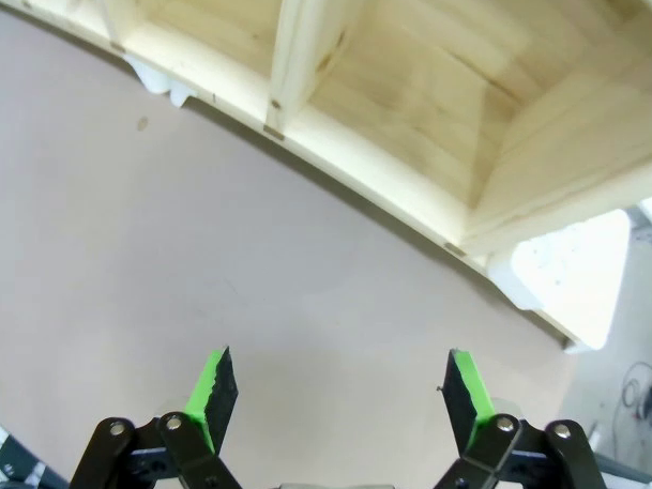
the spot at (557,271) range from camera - 0.325 m.
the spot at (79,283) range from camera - 0.321 m.
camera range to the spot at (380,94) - 0.344 m.
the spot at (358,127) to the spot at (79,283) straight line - 0.299 m.
